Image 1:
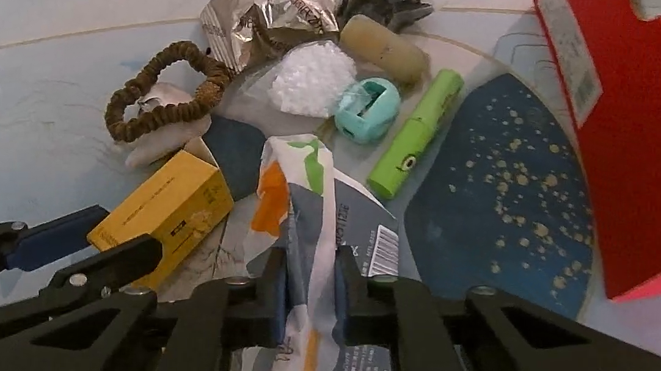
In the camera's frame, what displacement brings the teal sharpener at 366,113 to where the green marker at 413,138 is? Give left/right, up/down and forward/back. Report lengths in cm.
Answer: 2.3 centimeters to the right; 1.3 centimeters down; 1.1 centimeters back
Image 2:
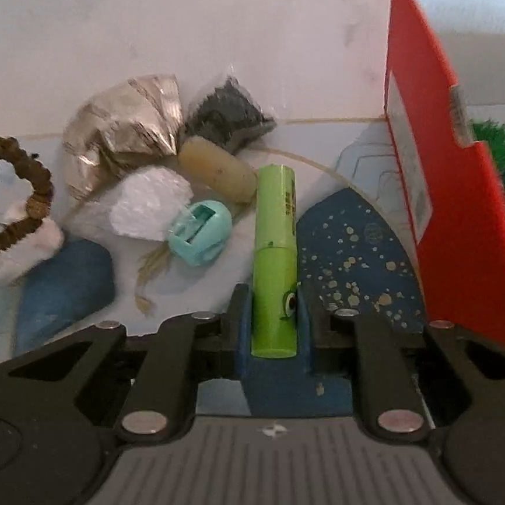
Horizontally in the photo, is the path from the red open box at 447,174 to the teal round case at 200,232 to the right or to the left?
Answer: left
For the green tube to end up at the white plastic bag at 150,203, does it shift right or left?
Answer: left
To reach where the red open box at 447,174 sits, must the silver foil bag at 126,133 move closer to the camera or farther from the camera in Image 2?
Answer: closer
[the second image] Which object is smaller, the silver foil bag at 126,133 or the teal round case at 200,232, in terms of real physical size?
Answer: the teal round case
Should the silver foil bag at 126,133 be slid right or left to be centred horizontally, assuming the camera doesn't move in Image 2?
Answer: right
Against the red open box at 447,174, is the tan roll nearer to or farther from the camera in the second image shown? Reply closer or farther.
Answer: farther
